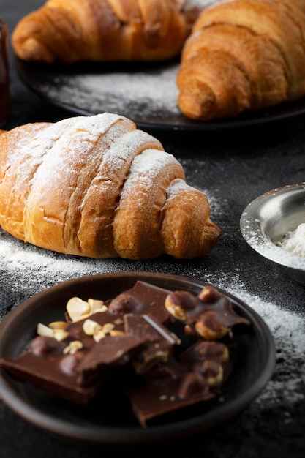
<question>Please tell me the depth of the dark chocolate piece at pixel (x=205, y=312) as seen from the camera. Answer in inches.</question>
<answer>20.1in</answer>
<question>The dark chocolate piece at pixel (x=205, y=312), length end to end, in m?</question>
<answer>0.045m</answer>
